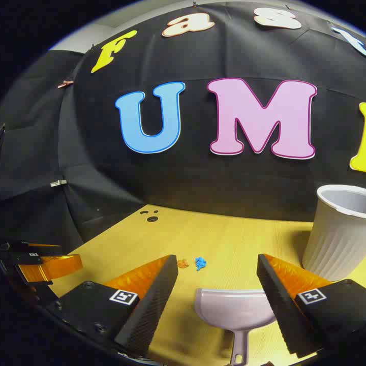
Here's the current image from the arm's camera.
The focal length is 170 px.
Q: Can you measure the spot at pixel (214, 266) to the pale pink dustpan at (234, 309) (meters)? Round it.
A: 0.17
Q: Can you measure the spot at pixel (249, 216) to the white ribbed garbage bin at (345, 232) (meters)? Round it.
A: 0.45
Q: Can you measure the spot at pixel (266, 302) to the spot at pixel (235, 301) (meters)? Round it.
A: 0.07
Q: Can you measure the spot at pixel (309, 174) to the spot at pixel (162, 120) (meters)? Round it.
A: 0.60
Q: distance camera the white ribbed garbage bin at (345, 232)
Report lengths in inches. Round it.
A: 7
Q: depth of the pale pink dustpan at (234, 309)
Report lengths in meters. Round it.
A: 0.24
